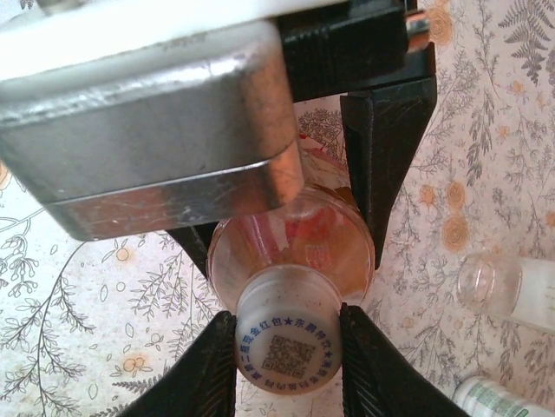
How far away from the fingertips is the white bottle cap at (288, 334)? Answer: 10 mm
